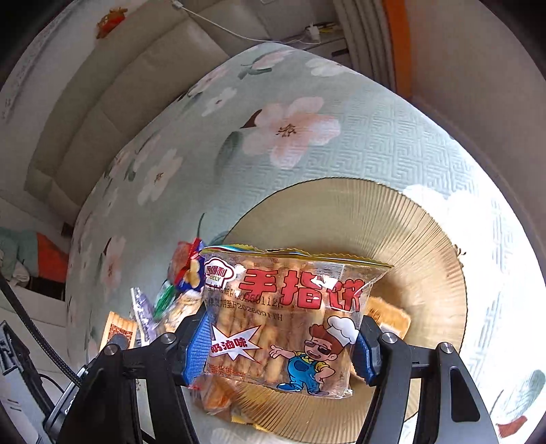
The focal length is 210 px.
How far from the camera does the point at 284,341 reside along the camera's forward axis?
0.082 m

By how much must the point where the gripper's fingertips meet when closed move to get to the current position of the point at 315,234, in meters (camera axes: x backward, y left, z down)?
(-0.089, -0.043, -0.039)

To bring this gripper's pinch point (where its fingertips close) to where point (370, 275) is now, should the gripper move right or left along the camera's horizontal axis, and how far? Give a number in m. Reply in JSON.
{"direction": "right", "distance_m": 0.041}

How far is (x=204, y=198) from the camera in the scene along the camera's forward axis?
1.265ft

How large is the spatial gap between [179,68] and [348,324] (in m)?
1.134

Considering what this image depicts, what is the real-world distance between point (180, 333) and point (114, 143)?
1257 millimetres

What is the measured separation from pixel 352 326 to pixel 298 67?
637 mm

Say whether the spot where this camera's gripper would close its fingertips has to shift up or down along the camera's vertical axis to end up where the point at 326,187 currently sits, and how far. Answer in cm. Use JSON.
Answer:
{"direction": "up", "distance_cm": 8.7}

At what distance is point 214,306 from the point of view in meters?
0.095

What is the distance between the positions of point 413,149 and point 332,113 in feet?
0.537

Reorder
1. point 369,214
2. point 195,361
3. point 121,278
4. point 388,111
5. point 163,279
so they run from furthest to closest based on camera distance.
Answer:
point 121,278
point 163,279
point 388,111
point 369,214
point 195,361

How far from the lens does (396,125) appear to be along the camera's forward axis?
271 millimetres

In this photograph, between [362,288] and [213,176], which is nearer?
[362,288]

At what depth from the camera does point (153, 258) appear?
0.392 meters

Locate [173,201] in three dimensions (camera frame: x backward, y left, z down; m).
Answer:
(-0.432, 0.227, -0.081)

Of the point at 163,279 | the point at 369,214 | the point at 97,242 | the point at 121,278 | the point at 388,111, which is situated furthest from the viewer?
the point at 97,242

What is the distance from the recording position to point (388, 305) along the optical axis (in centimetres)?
17.0

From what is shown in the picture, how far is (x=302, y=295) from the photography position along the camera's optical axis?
8.6 centimetres

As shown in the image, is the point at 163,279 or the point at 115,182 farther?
the point at 115,182

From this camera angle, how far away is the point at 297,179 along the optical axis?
12.24 inches

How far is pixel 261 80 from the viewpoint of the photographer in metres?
0.494

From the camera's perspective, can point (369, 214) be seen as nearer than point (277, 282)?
No

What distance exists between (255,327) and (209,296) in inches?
1.07

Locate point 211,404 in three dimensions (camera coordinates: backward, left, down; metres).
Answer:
(-0.196, 0.079, 0.212)

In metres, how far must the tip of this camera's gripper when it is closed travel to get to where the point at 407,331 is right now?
0.139

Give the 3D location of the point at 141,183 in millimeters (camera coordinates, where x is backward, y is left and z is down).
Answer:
(-556, 419, -171)

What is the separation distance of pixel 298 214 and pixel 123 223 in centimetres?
57.0
